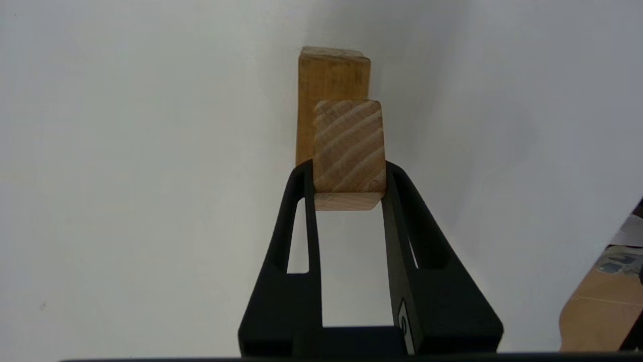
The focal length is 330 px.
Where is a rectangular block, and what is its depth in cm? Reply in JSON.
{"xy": [349, 150], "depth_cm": 11.5}
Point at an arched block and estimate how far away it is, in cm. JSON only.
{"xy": [331, 75], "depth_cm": 12.7}
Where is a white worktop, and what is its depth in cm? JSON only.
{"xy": [125, 176], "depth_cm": 20.9}
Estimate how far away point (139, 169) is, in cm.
20.6
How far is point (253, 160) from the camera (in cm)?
20.1
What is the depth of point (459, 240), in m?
0.23
